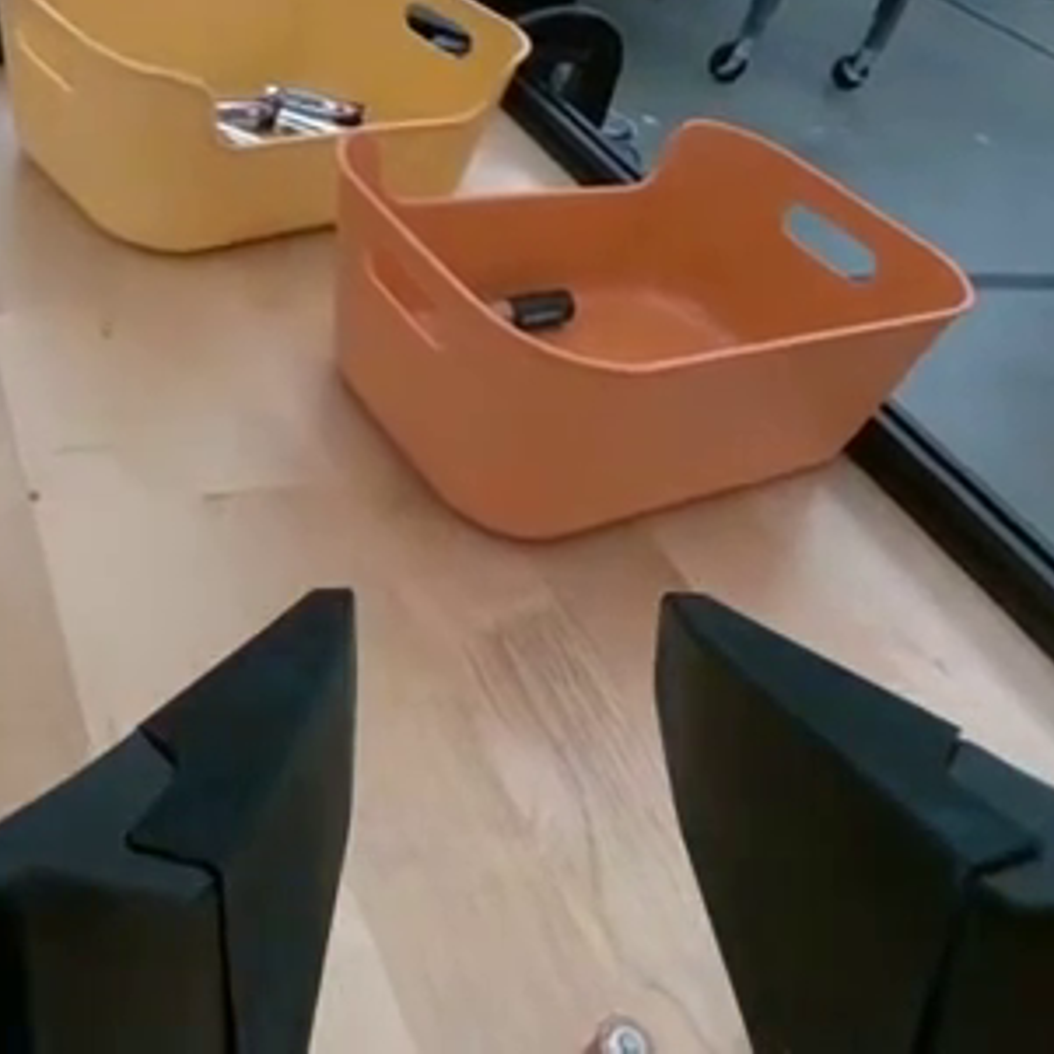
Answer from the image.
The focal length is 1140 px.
In the actual world, the small battery @ (x=323, y=103) is how far from the orange bin @ (x=723, y=365)? In inches, please. Number only. Answer: 12.4
When you look at this picture and think about how far things are from the camera, which would you say is nearer, the orange bin @ (x=723, y=365) or the yellow bin @ (x=232, y=15)? Answer: orange bin
What's the minimum gripper opening that fits around the orange bin @ (x=723, y=365)? In inches, please. Number only. Answer: 7.8
distance camera the small battery @ (x=323, y=103)
In inches, please. Number only. Answer: 22.3
